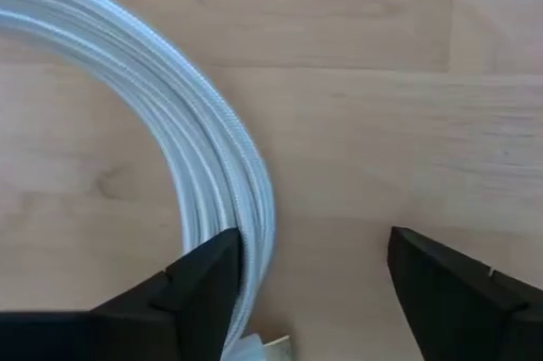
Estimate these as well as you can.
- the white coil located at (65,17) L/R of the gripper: Left
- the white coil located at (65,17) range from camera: 0.109 m
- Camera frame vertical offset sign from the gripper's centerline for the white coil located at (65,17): Up
